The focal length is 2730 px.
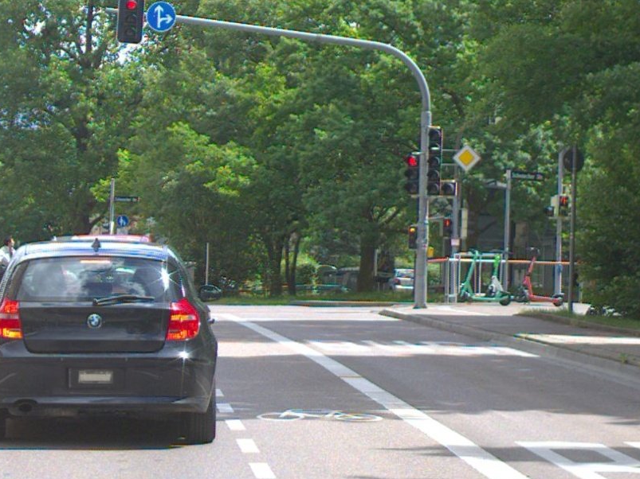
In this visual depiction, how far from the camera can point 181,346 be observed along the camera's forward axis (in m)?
18.4

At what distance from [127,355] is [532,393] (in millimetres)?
8177

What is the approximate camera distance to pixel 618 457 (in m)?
18.8

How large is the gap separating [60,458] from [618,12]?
24076mm

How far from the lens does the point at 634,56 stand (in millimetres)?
40385

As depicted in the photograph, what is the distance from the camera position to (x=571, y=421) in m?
22.1

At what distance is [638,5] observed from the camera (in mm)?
44901

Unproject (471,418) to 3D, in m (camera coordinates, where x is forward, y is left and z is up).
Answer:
(22.24, -1.23, -1.45)

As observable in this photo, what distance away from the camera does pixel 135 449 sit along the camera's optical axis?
18731 mm

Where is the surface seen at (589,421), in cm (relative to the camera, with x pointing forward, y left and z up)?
(2208, -217, -145)

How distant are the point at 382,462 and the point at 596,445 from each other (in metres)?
2.23

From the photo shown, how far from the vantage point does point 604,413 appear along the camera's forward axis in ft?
75.8

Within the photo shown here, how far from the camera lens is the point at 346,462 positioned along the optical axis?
58.7 ft

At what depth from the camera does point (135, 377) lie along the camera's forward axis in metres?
18.4

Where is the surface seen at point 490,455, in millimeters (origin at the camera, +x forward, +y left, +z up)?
(18660, -1162, -1466)
